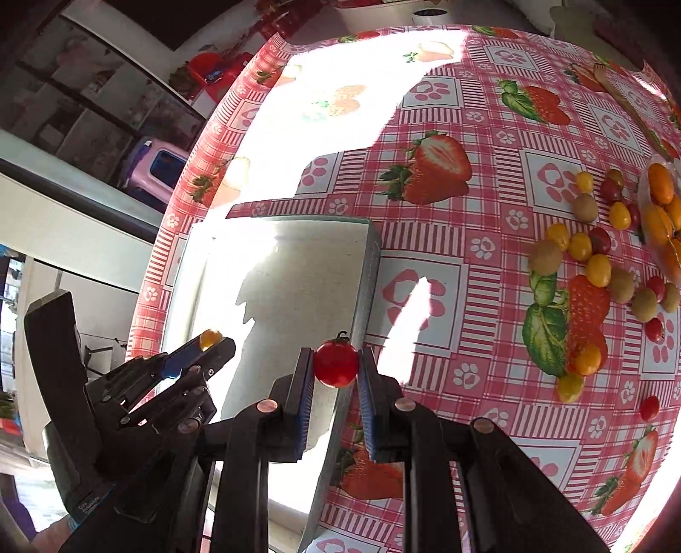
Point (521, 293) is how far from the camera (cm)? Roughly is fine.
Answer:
~15cm
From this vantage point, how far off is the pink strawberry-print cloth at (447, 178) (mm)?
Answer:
~193mm
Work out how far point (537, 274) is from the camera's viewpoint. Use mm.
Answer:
~148mm
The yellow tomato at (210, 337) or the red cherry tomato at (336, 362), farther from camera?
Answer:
the yellow tomato
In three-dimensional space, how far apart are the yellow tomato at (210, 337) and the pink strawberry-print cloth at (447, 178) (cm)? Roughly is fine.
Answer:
~24cm
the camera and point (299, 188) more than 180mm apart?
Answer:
yes
